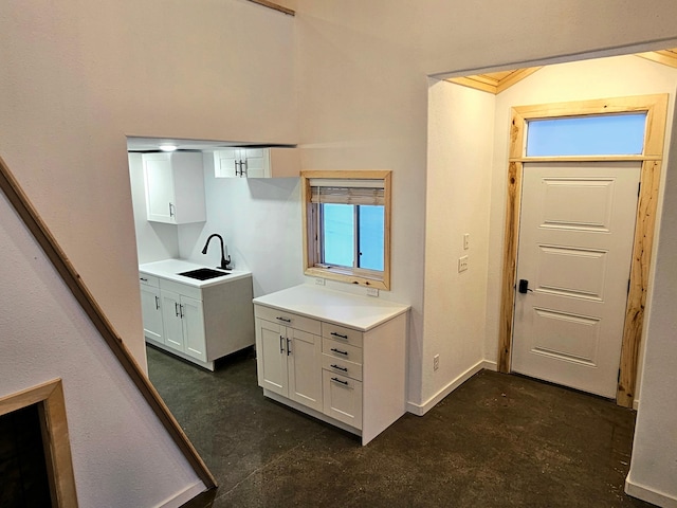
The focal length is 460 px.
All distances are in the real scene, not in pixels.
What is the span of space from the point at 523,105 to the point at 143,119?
2976 mm

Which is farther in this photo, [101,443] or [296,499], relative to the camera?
[296,499]

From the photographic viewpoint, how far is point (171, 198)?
485 centimetres

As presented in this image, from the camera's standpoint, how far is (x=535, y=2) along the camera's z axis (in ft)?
8.79

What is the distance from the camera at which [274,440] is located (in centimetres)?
334

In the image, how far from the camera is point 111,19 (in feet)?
8.57

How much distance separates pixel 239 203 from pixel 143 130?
75.0 inches

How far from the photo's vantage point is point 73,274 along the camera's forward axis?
2.11 m

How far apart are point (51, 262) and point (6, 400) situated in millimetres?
602

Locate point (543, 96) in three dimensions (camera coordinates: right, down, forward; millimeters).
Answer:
(1681, -1290, 3787)

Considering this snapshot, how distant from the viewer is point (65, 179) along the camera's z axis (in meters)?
2.47

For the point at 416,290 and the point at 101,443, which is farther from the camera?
the point at 416,290

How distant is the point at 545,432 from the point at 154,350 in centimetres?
388

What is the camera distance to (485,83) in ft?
12.5

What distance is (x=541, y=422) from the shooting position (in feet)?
11.6

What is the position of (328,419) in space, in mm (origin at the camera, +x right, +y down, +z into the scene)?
(-77, 1261, 3512)

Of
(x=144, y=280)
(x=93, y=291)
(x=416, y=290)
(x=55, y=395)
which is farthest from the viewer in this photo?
(x=144, y=280)

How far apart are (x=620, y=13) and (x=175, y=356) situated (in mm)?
4639

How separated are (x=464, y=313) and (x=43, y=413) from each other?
3137mm

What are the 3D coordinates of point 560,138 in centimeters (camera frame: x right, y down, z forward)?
(182, -95, 379)

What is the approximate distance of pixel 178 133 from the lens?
3.05 m

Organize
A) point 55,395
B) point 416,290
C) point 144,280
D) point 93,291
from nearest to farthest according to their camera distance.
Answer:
point 55,395
point 93,291
point 416,290
point 144,280

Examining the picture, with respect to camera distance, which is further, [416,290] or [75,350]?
[416,290]
